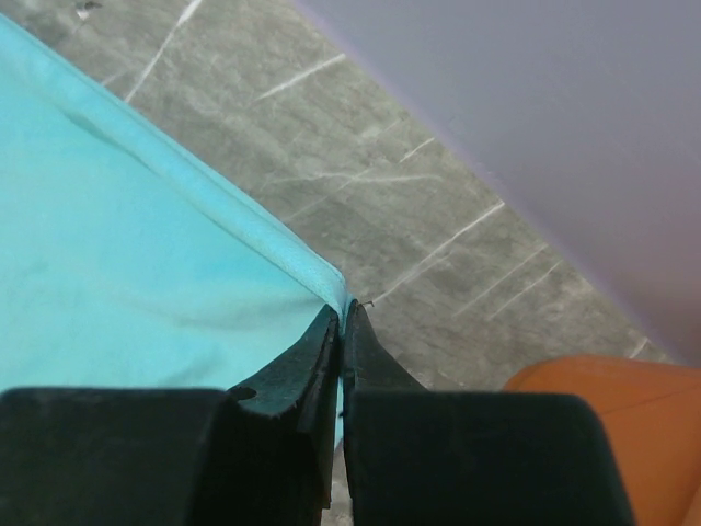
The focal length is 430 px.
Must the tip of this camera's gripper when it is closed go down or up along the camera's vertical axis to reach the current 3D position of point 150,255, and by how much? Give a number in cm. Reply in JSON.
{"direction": "up", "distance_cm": 2.1}

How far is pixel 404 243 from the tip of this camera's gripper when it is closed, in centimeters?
14.7

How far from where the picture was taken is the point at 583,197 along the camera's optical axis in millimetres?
264

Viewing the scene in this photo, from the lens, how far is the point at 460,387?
0.294 meters

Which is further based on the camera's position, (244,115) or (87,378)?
(244,115)

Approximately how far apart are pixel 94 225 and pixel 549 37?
9.66 inches

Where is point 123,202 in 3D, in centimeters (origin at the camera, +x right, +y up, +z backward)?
(-12.5, 3.1, -22.7)

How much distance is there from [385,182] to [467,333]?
0.118 meters

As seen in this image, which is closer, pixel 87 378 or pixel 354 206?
pixel 87 378

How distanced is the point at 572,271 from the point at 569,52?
0.578ft

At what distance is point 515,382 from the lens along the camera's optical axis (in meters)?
0.294

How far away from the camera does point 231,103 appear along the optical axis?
0.265 m

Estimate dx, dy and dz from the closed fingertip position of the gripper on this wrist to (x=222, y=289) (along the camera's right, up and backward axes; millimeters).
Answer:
(-65, 3, -74)

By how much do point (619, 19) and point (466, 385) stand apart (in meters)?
0.223

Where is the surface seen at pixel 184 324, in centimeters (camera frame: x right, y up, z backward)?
(-9.4, -3.5, -23.1)

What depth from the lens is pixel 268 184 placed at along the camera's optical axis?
269 millimetres

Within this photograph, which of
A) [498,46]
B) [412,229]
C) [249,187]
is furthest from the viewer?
[412,229]

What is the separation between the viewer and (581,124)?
0.723ft

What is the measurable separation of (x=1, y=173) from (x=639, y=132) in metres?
0.321

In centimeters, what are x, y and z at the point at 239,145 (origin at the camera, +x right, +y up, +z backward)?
(-7.4, 7.1, -26.5)

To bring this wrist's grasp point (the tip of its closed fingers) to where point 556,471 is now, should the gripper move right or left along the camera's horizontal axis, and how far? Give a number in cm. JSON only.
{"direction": "right", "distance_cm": 1.9}

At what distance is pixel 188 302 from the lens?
229 millimetres

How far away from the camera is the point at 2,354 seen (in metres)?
0.223

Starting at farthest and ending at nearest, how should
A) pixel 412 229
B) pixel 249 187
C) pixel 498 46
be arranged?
pixel 412 229
pixel 249 187
pixel 498 46

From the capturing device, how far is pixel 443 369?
0.955 ft

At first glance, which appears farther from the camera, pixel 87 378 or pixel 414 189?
pixel 414 189

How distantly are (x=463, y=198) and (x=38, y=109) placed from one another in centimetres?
25.9
